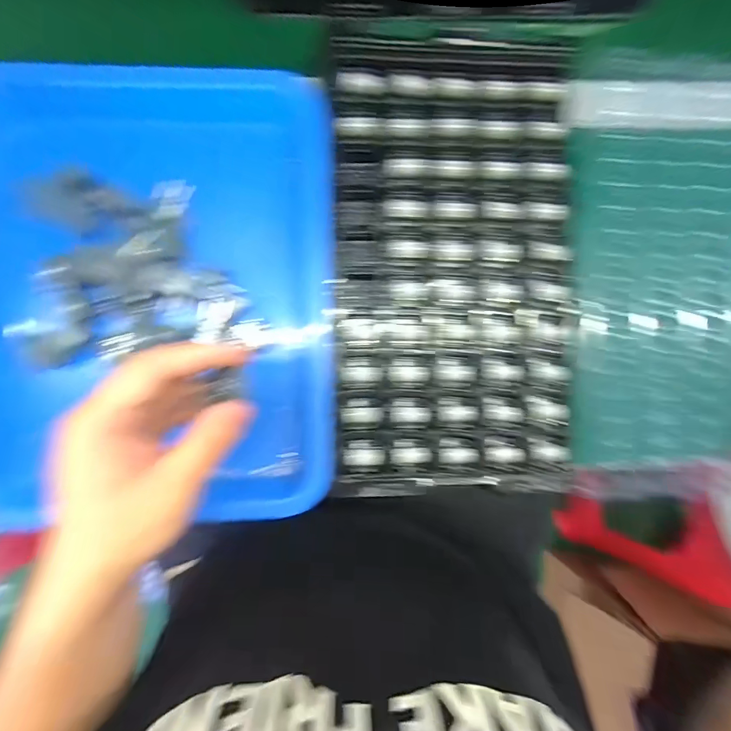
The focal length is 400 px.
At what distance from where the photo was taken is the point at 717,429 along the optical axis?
1.171 ft

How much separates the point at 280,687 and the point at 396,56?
0.44 m

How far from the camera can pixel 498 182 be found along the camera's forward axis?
320mm

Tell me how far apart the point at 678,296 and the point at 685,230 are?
6.3 centimetres

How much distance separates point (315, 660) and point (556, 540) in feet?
2.86

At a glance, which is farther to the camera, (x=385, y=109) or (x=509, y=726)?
(x=385, y=109)

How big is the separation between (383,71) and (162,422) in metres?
0.30

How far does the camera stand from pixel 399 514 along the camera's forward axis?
44.0 cm

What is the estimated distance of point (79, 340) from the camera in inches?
11.92

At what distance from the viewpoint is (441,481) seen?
31.3 centimetres

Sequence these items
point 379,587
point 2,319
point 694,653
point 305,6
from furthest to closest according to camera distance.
1. point 694,653
2. point 379,587
3. point 305,6
4. point 2,319

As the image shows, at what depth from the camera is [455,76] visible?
320 mm

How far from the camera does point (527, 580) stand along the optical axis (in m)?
0.41

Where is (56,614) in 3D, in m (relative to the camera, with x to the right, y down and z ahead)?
(-0.162, 0.131, 0.210)

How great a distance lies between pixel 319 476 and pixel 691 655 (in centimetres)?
76.6

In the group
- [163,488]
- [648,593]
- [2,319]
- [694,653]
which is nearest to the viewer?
[163,488]

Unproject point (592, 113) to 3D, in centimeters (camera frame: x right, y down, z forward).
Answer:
(18.9, -21.0, 33.3)

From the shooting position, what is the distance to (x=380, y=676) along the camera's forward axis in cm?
37.9

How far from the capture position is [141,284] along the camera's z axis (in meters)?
0.30

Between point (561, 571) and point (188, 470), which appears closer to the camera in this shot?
point (188, 470)

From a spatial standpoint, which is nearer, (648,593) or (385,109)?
(385,109)

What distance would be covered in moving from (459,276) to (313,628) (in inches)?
14.57

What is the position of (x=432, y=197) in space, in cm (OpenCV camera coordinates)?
(5.4, -13.5, 32.0)
